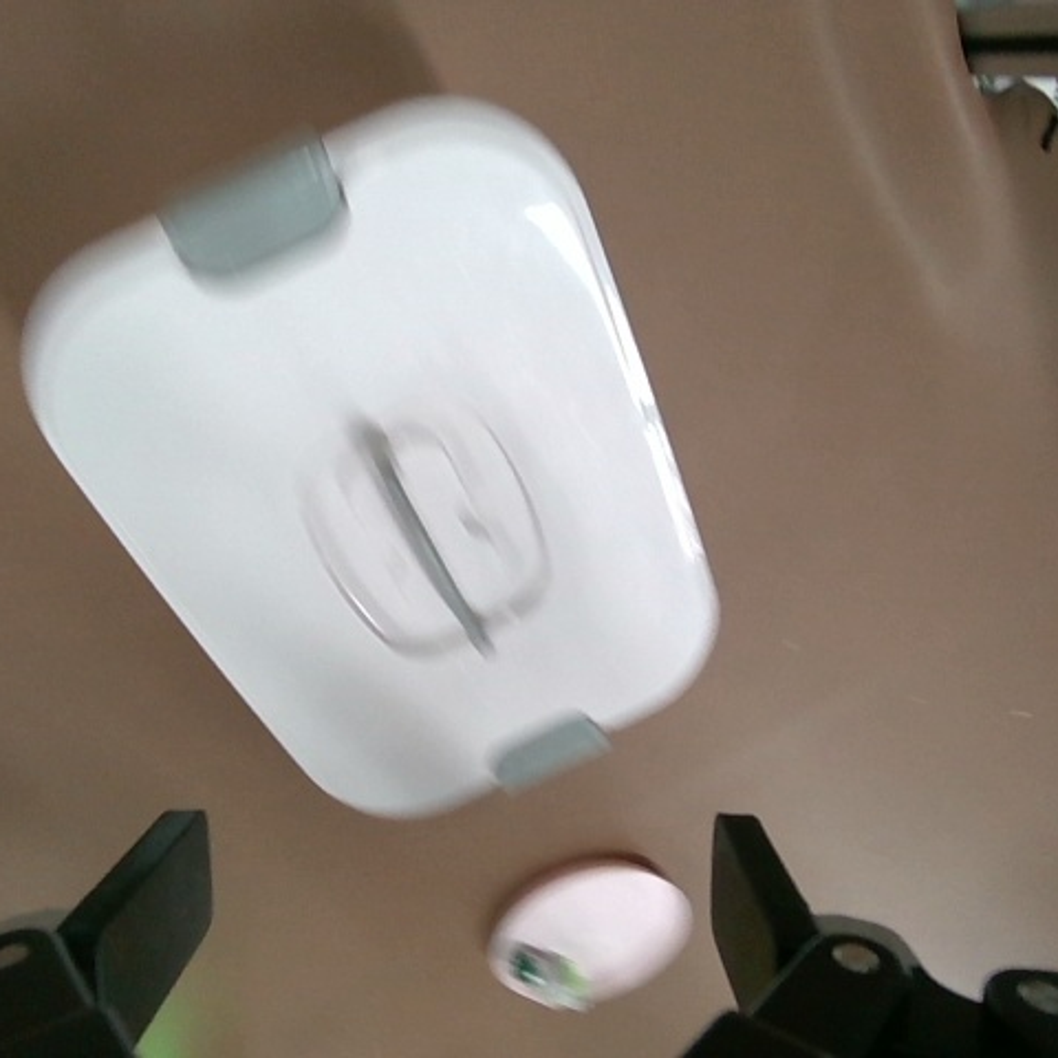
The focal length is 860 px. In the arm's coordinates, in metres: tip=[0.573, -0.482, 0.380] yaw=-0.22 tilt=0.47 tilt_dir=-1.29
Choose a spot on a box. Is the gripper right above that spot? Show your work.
Box: pixel (378, 441)
Spot straight below the gripper: (357, 435)
Offset right in the image ≈ 0.008 m
Offset up in the image ≈ -0.004 m
Image right, in the arm's axes = (cos(yaw), sin(yaw)) = (cos(-0.22), sin(-0.22)) = (0.976, -0.218)
Image up, in the arm's axes = (-sin(yaw), cos(yaw)) = (0.218, 0.976)
Move = offset right × image right + offset up × image up = 0.008 × (0.976, -0.218) + (-0.004) × (0.218, 0.976) = (0.007, -0.006) m
Goal = tip + move = (0.573, -0.482) + (0.007, -0.006) = (0.580, -0.488) m
Distance to move = √(0.007² + (-0.006)²) = 0.009 m
Lined up (within 0.02 m)? 0.009 < 0.02, so yes
